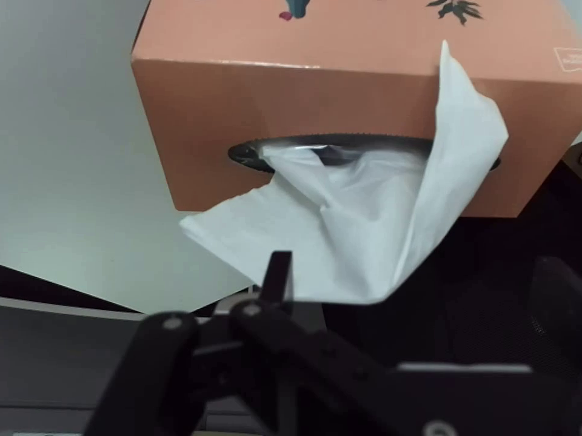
### Can you tell how far the box at (329, 97) is from the camera?
About 0.220 m.

### Compute the depth difference, the point at (400, 355) minus the point at (134, 122).
About 0.299 m.

### Which one is closer to the lens, the point at (242, 43) or the point at (257, 340), in this image?
The point at (257, 340).

